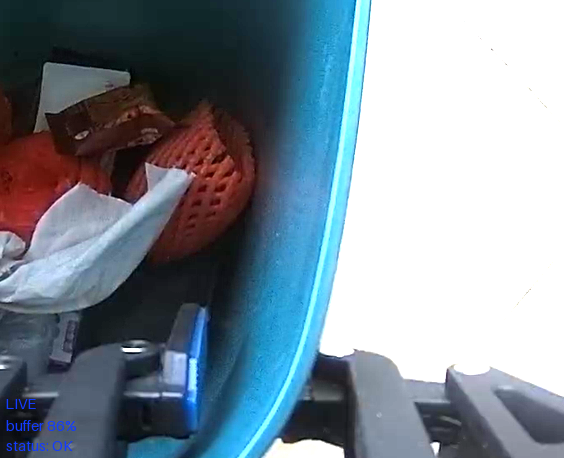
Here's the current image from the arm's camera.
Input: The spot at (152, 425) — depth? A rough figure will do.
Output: 9 centimeters
